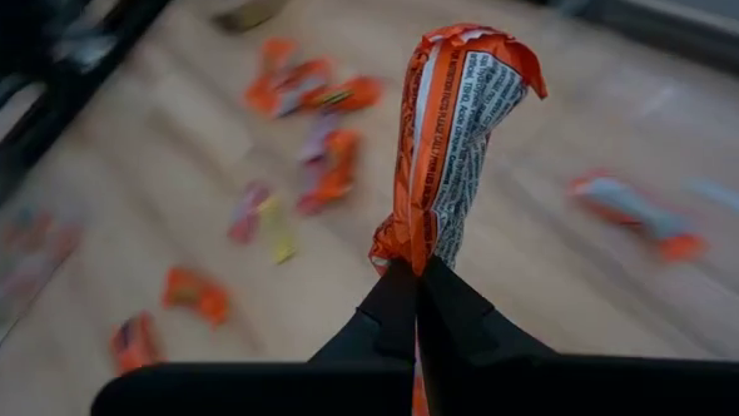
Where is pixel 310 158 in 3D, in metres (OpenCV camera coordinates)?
(-0.056, -0.046, 0.381)

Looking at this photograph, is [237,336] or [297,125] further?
[297,125]

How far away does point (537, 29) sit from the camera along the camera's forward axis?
353 millimetres

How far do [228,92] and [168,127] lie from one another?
0.298 feet

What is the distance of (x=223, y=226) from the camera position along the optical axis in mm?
412

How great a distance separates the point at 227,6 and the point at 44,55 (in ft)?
0.853

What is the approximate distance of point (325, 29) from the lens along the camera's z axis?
44.6 cm

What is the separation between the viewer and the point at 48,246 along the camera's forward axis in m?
0.495

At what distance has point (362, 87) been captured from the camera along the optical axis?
38.4 centimetres

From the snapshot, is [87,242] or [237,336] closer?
[237,336]

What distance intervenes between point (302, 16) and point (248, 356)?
0.368m

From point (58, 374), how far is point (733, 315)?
0.595 meters

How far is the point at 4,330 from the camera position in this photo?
48.2cm

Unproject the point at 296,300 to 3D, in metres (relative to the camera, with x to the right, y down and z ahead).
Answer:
(-0.064, 0.080, 0.357)

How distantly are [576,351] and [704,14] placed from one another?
0.856ft

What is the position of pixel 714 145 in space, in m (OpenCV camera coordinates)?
(0.235, -0.042, 0.277)

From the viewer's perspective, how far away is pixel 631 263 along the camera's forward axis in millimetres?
273

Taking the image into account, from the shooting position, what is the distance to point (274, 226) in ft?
1.260

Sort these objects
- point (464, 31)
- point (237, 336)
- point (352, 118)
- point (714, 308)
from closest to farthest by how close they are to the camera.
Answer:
point (464, 31)
point (714, 308)
point (237, 336)
point (352, 118)

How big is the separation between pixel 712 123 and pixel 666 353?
0.529ft

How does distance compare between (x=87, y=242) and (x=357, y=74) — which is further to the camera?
(x=87, y=242)

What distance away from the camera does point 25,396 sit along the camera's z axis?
439mm

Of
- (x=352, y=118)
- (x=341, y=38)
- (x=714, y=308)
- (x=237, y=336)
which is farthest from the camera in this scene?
(x=341, y=38)
